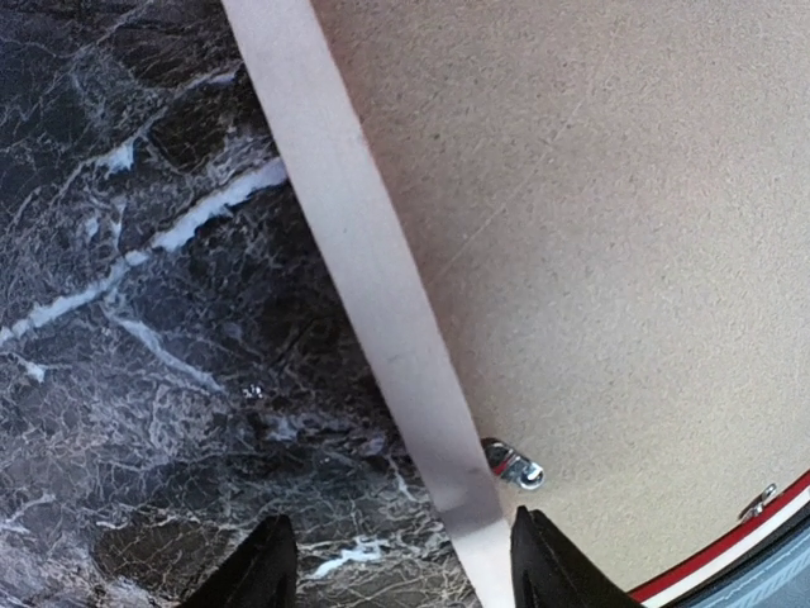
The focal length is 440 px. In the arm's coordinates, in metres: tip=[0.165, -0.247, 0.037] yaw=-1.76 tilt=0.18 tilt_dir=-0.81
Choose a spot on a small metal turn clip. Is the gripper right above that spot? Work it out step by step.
Small metal turn clip: at (510, 465)
Going straight down, the gripper lands at: (393, 470)
Gap right in the picture: about 0.029 m
Gap up in the picture: about 0.010 m
Picture right, in the arm's axes = (cos(yaw), sin(yaw)) = (cos(-1.76), sin(-1.76)) = (-0.188, -0.982)
Picture up, in the arm's axes = (-sin(yaw), cos(yaw)) = (0.982, -0.188)
Move = gap right * picture right + gap up * picture up = 0.029 * (-0.188, -0.982) + 0.010 * (0.982, -0.188) = (0.004, -0.030) m
Goal = tip + move = (0.165, -0.247) + (0.004, -0.030) = (0.169, -0.277) m
Distance to move = sqrt(0.004^2 + (-0.030)^2) = 0.030 m
Lined up (within 0.02 m)? 0.030 >= 0.02, so no
